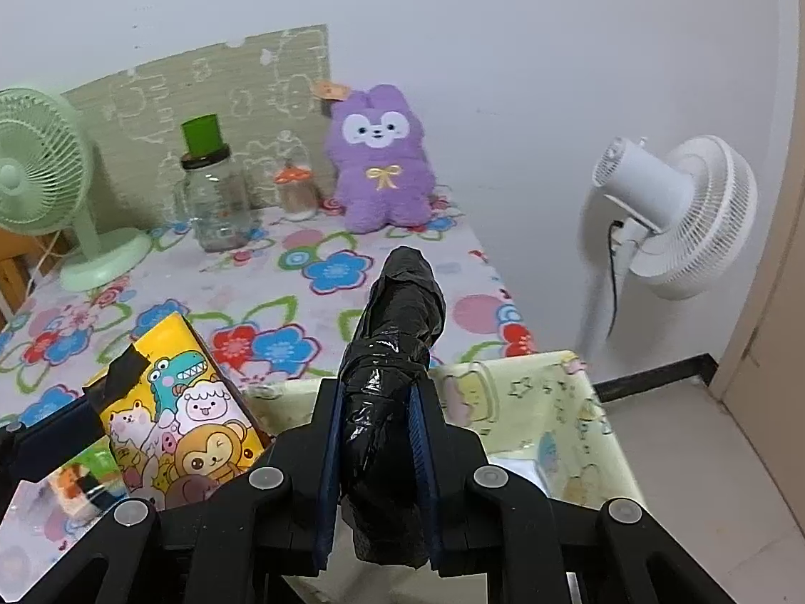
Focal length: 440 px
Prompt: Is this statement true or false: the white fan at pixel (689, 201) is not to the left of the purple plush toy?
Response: True

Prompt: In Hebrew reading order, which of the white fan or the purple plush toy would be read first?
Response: The white fan

